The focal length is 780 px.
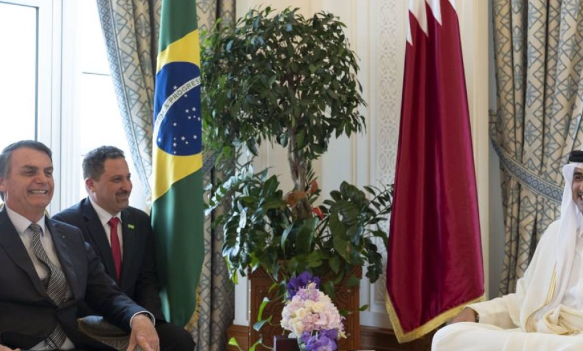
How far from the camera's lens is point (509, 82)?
436cm

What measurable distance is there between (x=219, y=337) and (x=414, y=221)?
5.03ft

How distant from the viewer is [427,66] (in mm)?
4252

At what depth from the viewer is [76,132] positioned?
188 inches

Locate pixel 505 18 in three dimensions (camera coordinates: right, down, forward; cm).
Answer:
(121, -88, 438)

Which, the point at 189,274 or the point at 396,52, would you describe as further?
the point at 396,52

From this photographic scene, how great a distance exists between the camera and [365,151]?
189 inches

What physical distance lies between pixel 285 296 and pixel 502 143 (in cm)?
153

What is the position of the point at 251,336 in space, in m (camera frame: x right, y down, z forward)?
(-0.22, 0.90, 4.35)

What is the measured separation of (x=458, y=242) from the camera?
160 inches

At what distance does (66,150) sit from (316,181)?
1.57 meters

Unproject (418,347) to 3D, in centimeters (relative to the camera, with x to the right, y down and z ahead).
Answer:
(73, 98, 441)

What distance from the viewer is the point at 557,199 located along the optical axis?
162 inches

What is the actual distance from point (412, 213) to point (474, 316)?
0.90 meters

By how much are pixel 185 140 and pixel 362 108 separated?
1.31 metres

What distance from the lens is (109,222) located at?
388 centimetres

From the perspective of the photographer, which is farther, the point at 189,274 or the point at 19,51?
the point at 19,51

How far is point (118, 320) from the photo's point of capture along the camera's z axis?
331cm

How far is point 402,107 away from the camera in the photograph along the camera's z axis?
4.24 m

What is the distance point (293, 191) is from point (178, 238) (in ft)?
2.39
